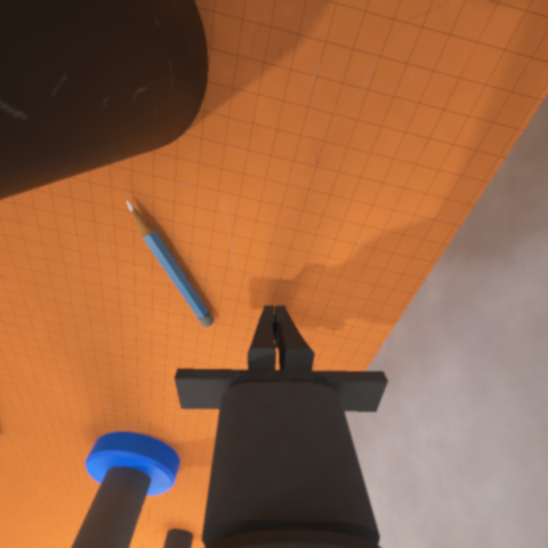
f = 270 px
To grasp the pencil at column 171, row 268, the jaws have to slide left.
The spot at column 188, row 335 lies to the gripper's left.
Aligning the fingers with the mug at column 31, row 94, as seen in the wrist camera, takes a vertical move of 11.0 cm up.
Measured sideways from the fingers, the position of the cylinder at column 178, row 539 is 12.1 cm left.
